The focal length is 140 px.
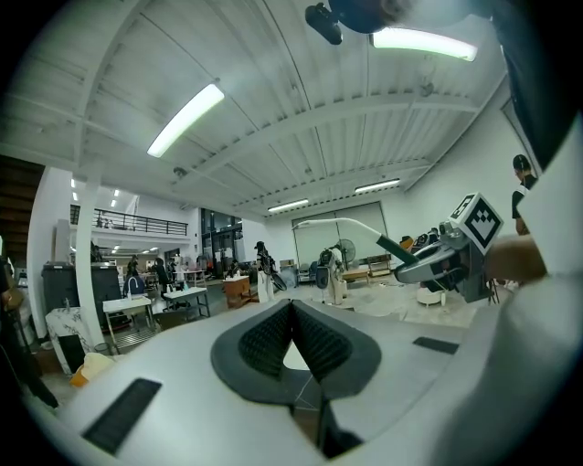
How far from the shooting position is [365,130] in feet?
5.738

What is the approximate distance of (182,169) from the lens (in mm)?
1513

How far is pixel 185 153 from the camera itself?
1654mm

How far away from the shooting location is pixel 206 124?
1308 mm

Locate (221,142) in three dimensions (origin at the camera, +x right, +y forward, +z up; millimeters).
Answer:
(-1023, 1686, 1322)

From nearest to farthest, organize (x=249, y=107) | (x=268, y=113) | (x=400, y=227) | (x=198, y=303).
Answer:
1. (x=249, y=107)
2. (x=268, y=113)
3. (x=198, y=303)
4. (x=400, y=227)

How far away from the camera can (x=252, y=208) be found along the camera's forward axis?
4.471 m

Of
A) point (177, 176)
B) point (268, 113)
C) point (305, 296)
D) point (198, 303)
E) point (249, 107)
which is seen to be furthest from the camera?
point (305, 296)

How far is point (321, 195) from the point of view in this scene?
4.346 meters

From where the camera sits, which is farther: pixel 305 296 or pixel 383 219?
pixel 383 219

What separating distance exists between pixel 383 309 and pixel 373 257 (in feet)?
9.406

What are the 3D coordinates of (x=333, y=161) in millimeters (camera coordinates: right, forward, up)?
(857, 2598, 1483)

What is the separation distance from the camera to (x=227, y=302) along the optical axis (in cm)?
331.9

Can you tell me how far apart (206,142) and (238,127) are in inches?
21.09

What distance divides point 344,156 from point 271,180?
1.658 meters

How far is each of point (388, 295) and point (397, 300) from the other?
339 millimetres

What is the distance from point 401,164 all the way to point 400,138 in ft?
3.550

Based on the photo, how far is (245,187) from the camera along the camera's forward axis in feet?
10.499

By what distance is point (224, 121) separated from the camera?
1342 millimetres

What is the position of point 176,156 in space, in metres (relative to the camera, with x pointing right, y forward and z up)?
(-1.825, 1.654, 1.218)

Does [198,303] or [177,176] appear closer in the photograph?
[177,176]

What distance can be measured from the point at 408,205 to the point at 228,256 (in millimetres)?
7163

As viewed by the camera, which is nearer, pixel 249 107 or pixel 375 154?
pixel 249 107
